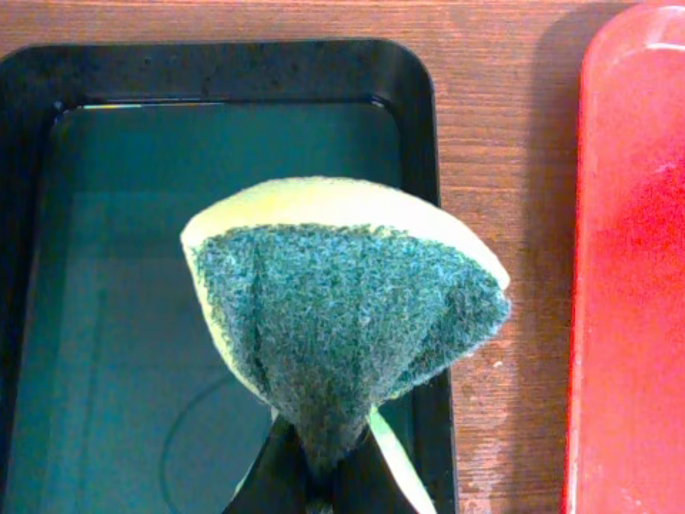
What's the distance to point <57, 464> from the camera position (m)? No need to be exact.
0.19 metres.
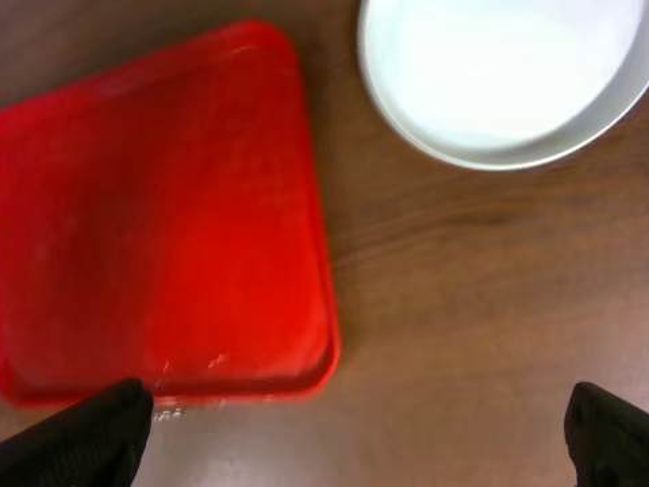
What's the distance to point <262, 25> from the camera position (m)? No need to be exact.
0.36 metres.
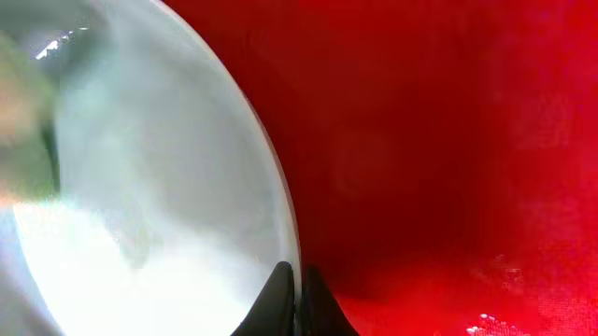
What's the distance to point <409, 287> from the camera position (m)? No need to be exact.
0.09 metres.
